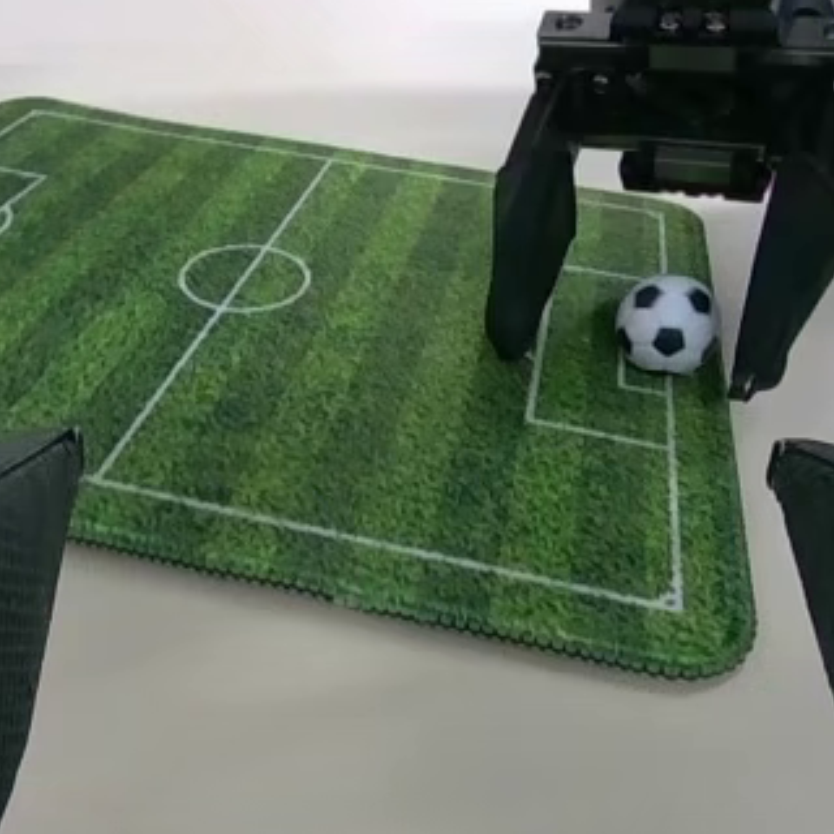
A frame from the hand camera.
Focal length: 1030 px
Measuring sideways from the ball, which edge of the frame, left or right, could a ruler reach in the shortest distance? right
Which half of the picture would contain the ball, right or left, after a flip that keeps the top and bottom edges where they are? left
